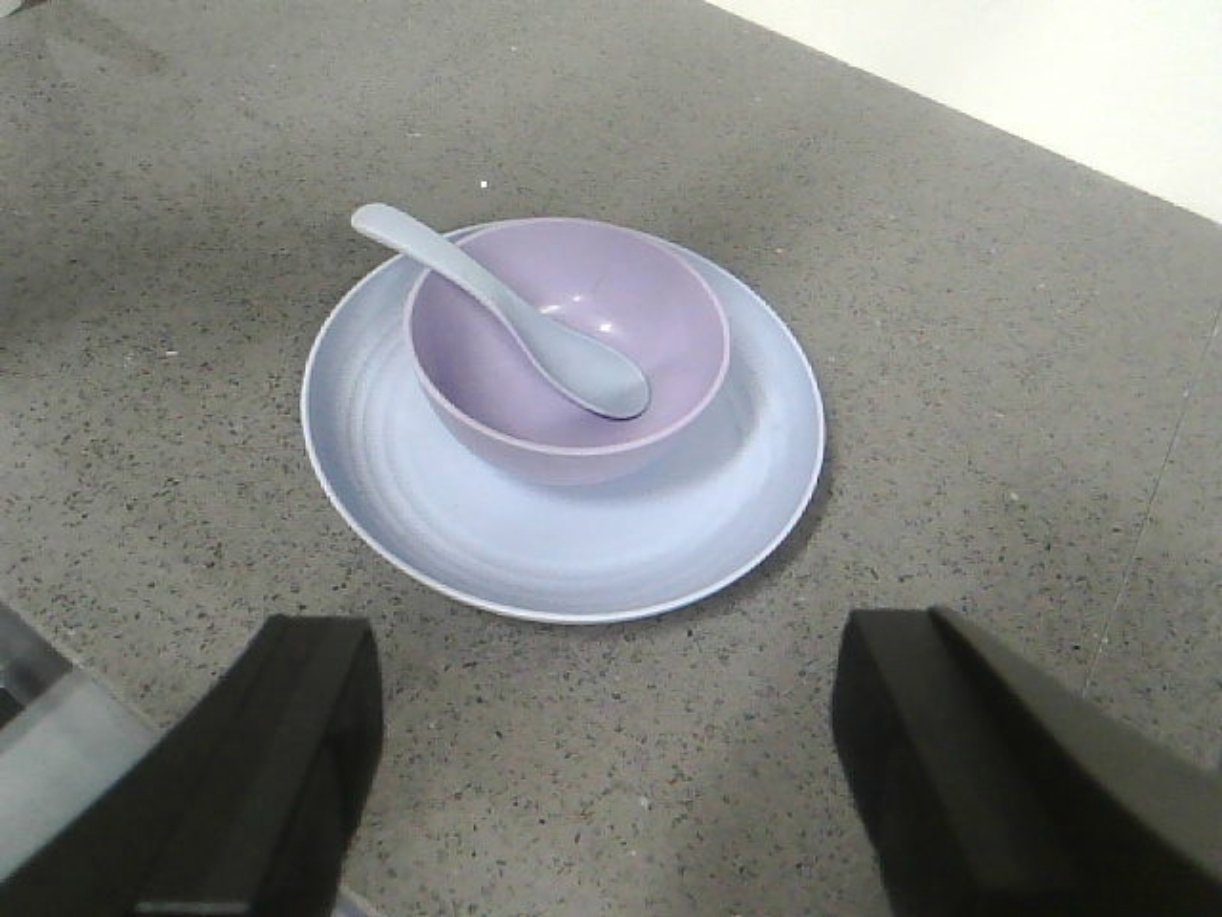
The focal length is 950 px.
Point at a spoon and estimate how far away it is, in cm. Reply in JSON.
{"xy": [587, 371], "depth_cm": 43.1}
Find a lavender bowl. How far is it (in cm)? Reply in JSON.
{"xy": [604, 277], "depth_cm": 44.5}
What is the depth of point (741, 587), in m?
0.390
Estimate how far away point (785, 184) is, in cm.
58.0
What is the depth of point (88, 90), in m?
0.560
